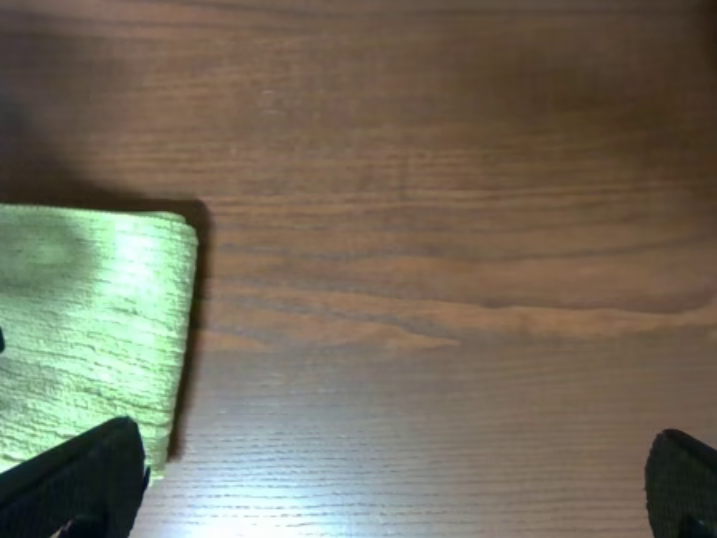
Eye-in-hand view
<question>What lateral offset do the fingertips have to make up to be aligned with the green cloth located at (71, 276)? I need it in mm. Format: JSON Use signs: + is left.</question>
<answer>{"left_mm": 180}</answer>
<question>Give me the depth of the green cloth. I need it in mm. Format: JSON</question>
<answer>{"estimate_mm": 287}</answer>
